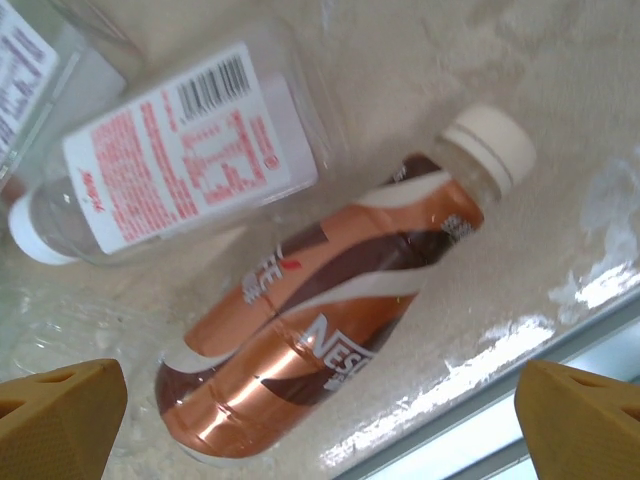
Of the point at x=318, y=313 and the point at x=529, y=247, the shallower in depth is the point at x=318, y=313.
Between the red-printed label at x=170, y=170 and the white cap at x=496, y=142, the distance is 0.119 m.
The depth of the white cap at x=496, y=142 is 0.135 m.
